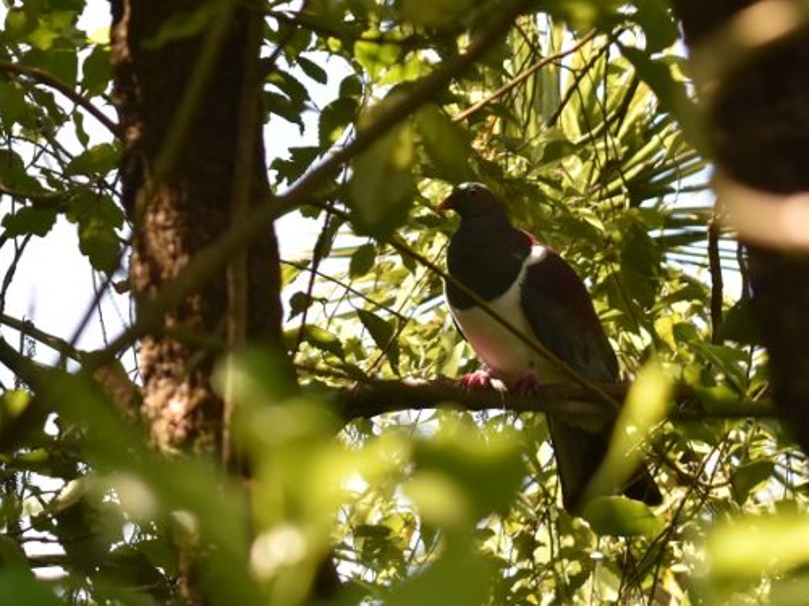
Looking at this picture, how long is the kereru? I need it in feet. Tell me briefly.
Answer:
About 1.7 ft, I think.
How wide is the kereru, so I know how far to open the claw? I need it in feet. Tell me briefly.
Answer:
roughly 0.7 ft
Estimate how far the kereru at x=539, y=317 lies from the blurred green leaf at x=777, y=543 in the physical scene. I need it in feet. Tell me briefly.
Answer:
Approximately 8.5 ft.
